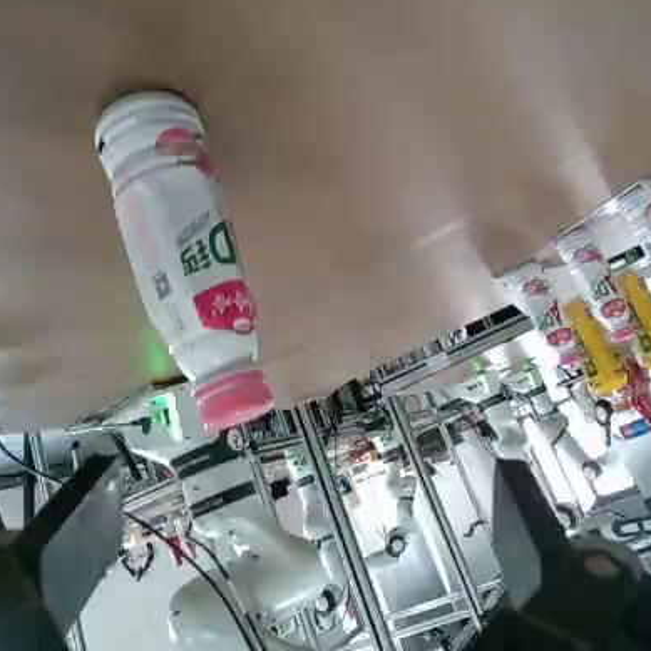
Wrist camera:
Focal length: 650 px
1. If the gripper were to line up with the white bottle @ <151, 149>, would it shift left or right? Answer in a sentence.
From the hand's current position, the white bottle @ <151, 149> is to the left.
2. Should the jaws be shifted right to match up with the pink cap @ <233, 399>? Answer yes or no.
No.
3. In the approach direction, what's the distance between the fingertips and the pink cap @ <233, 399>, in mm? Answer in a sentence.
Only counting the approach direction, the pink cap @ <233, 399> is forward of the fingertip plane by 182 millimetres.
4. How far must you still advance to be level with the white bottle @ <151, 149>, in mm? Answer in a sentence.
Counting only the direction the gripper points, the white bottle @ <151, 149> is ahead of the jaw tips by 229 millimetres.
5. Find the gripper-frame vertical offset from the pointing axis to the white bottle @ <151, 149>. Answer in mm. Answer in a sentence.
The gripper's vertical error to the white bottle @ <151, 149>, expressed in its own frame, is 85 millimetres up.
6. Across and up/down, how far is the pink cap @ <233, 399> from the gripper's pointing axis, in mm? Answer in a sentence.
The sideways and vertical offset from the gripper's axis to the pink cap @ <233, 399> is 54 millimetres left and 47 millimetres down.
